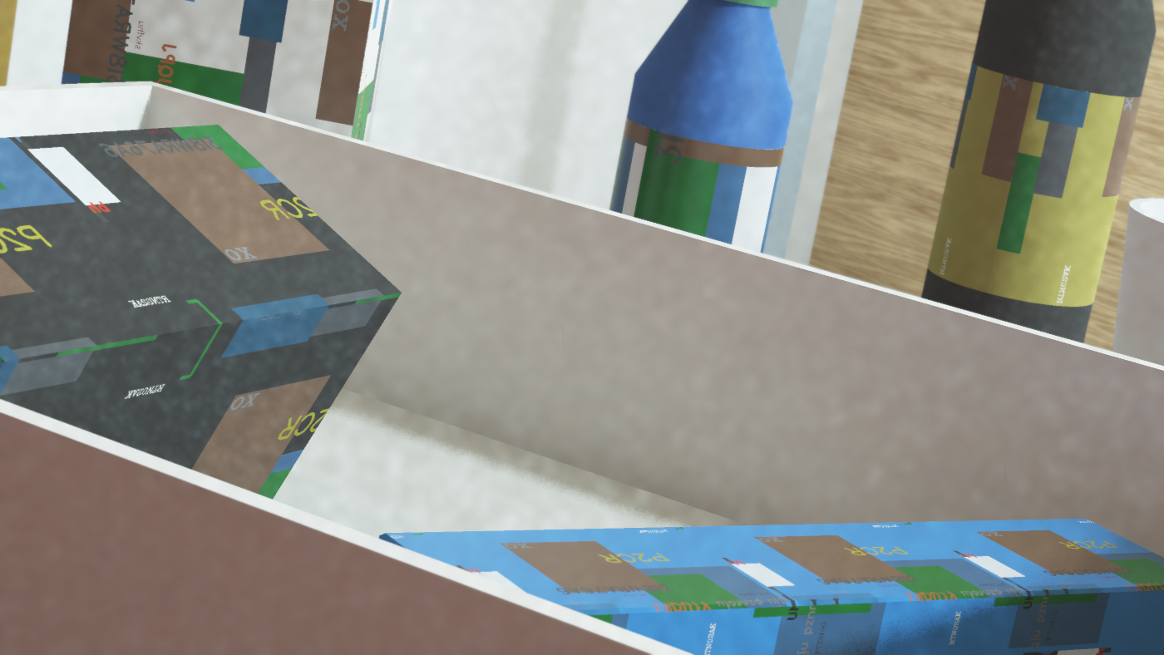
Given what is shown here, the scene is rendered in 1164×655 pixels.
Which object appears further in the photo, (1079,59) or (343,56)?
(1079,59)

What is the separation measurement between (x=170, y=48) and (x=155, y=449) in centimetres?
30.3

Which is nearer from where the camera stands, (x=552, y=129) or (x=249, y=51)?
(x=249, y=51)

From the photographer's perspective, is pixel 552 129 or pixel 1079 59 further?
pixel 552 129

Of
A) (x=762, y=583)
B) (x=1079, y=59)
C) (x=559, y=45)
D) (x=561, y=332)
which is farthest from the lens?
(x=559, y=45)

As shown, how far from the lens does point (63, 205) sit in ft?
1.655

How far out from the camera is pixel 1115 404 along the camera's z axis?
0.617 m

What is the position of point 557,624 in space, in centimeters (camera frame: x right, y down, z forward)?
(-0.4, 4.3, 35.6)

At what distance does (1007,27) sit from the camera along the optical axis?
0.853 meters

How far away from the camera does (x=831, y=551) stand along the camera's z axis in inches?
20.63

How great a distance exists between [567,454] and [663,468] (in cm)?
3.0

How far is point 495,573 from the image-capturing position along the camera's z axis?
471 millimetres

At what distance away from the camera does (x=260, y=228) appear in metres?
0.545

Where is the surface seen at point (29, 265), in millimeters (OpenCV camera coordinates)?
(-106, -12, 478)

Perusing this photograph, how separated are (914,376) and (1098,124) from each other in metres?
0.242

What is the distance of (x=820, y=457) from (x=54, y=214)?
0.783 feet

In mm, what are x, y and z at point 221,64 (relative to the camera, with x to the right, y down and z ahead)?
(-115, -84, 794)

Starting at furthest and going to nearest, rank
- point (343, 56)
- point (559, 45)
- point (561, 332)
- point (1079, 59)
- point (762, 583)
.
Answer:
point (559, 45)
point (1079, 59)
point (343, 56)
point (561, 332)
point (762, 583)

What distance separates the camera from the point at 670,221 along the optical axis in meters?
0.793

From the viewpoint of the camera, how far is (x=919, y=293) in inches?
177.98

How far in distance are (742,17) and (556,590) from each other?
35.9cm

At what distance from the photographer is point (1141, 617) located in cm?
54.2

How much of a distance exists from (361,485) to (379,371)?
87mm
